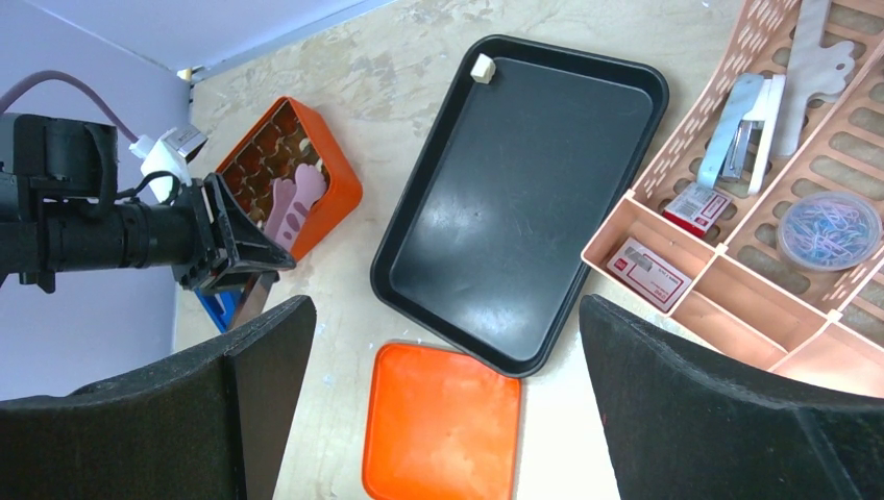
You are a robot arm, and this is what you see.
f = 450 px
In the pointing direction, the distance still to close between the jaws and the black tray seen at <538, 141> is 337 mm.
The left/right gap between the gripper fingers and the black tray seen at <538, 141> measures 100 mm to the right.
